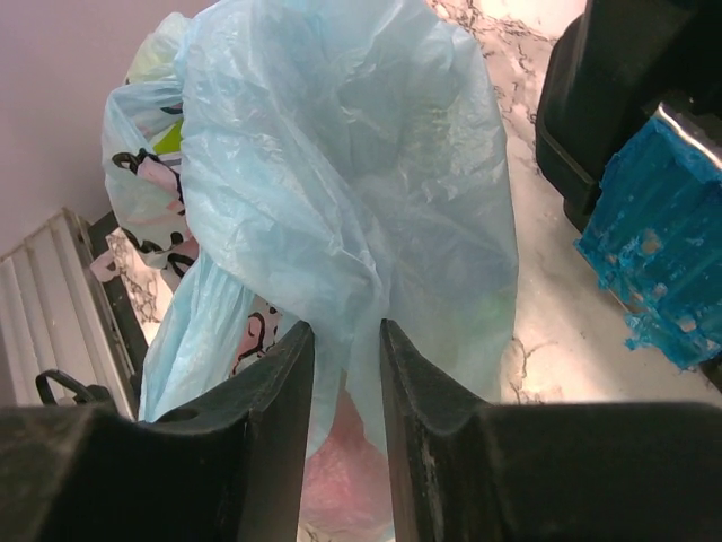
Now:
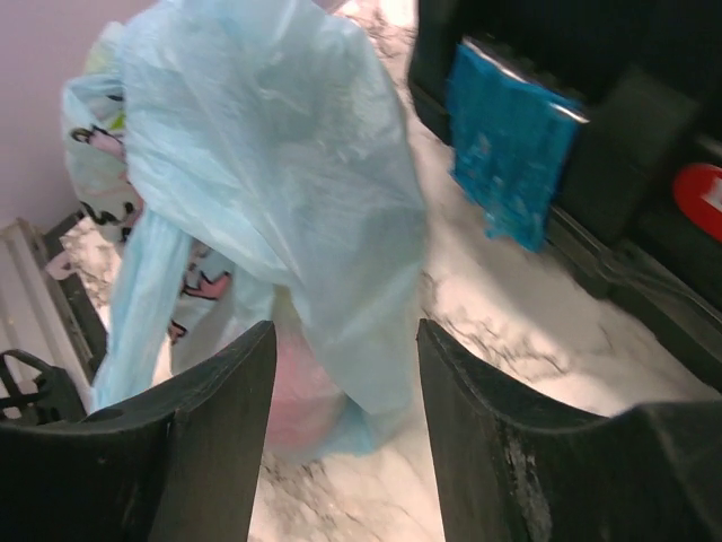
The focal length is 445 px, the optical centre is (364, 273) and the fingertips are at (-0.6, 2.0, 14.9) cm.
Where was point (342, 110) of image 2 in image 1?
[434, 135]
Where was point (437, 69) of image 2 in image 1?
[598, 133]
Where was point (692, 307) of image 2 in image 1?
out of view
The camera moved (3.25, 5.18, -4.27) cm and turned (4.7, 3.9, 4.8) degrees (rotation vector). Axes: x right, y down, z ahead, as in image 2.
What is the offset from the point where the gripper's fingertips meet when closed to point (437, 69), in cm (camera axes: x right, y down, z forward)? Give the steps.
Same point in image 1: (598, 133)
Lens distortion: small
Corrected for the turn = (598, 133) rotated by (-4.7, -3.9, -4.8) degrees = (546, 159)
Shift in x = 546 - 437 = 109 px
Pixels from centre = 546 - 364 = 182 px
Depth = (focal length * move right - pixels from centre * move ahead) / shift = (445 * 3.25 - 182 * (-4.27)) / 109 = (1446.25 - (-777.14)) / 109 = 2223.39 / 109 = 20.4 cm
Right of the camera = (x - centre x) * depth / focal length = (437 - 364) * 20.4 / 445 = 3.3 cm
Down from the camera = (y - centre y) * depth / focal length = (69 - 273) * 20.4 / 445 = -9.4 cm
From the fingertips = (right, down, depth) - fingertips = (3.3, -9.4, 20.4) - (-0.6, 2.0, 14.9) = (3.9, -11.4, 5.5) cm
Is that point where the fingertips would close? no
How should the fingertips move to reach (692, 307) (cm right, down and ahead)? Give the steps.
Same point in image 1: out of view, so can't triangulate
Depth by eye: about 15.4 cm
Right of the camera: about 11.5 cm
Down from the camera: about 1.2 cm
From the fingertips = (right, down, depth) - fingertips = (11.5, 1.2, 15.4) - (-0.6, 2.0, 14.9) = (12.1, -0.8, 0.5) cm
Is that point where the fingertips would close? no
